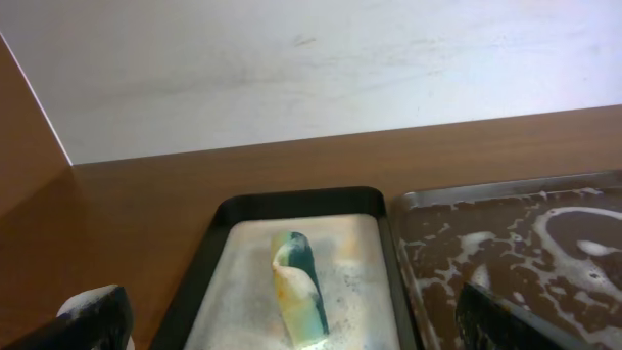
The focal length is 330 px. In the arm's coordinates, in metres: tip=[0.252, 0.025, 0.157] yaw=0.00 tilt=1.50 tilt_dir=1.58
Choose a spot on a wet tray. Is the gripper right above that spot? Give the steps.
Wet tray: pixel (221, 331)
Where the gripper would land: below the image
Error right in the image ~ -0.088 m
Error up in the image ~ 0.118 m
Image right, in the arm's axes = (cos(yaw), sin(yaw)) = (cos(0.00), sin(0.00)) = (1.000, 0.000)
Image up, in the arm's axes = (-sin(yaw), cos(yaw)) = (0.000, 1.000)
Move = error right * image right + error up * image up = -0.088 * (1.000, 0.000) + 0.118 * (0.000, 1.000) = (-0.088, 0.118) m
Goal = tip + move = (0.252, 0.025) + (-0.088, 0.118) = (0.164, 0.143) m
Length of the move = sqrt((-0.088)**2 + 0.118**2) = 0.147 m
Lined up (within 0.02 m)? 0.147 >= 0.02, so no
